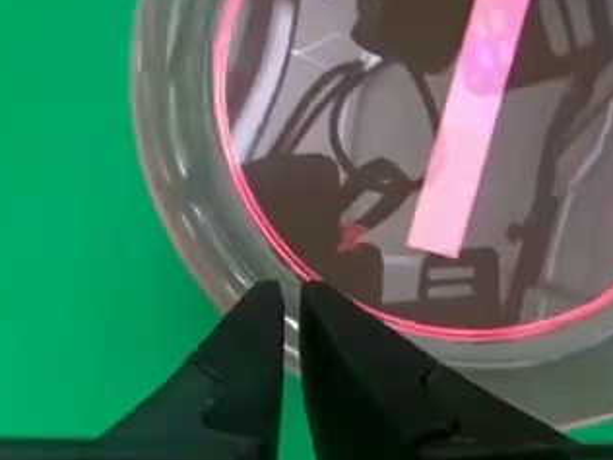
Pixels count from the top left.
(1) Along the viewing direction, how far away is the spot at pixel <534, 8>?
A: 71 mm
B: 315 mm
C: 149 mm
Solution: C
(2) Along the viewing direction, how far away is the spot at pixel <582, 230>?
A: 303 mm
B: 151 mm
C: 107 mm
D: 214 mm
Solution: B
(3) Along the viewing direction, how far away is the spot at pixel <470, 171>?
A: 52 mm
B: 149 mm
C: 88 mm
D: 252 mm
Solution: B
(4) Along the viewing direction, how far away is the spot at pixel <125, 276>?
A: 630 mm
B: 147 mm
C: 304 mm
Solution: B
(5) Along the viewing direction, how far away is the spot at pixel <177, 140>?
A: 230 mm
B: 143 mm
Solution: B
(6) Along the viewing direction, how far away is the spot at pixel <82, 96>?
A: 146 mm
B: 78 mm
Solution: A
